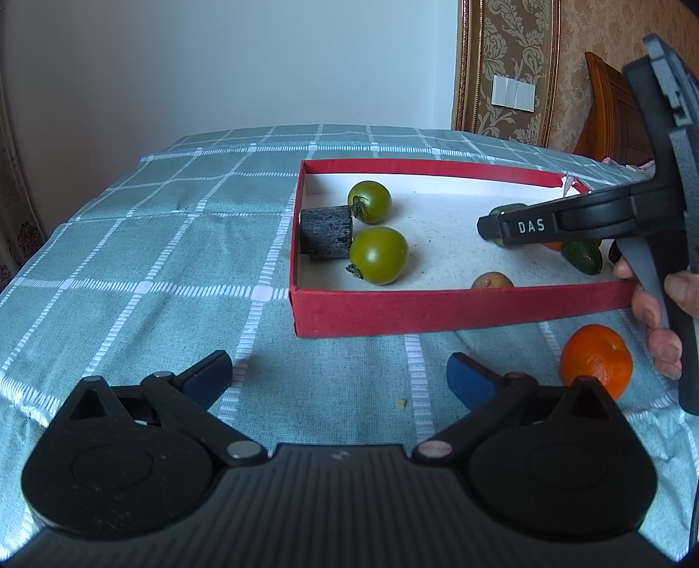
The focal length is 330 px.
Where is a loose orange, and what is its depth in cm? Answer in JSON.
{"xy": [596, 360], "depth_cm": 11.8}
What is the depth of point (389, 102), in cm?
77.8
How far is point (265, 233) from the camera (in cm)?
25.8
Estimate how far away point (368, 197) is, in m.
0.245
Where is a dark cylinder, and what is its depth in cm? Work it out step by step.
Pixel: (327, 231)
Endpoints: (324, 207), (328, 260)
Span in pixels = √((328 − 324)² + (260 − 207)²) = 53 px
Real span ≈ 3.4 cm
Distance = focal length × real span ÷ span in pixels = 330 × 3.4 ÷ 53 = 21.2 cm
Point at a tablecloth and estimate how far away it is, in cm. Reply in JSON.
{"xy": [153, 261], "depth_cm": 22.6}
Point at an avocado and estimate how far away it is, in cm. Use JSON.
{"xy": [581, 256], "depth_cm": 21.1}
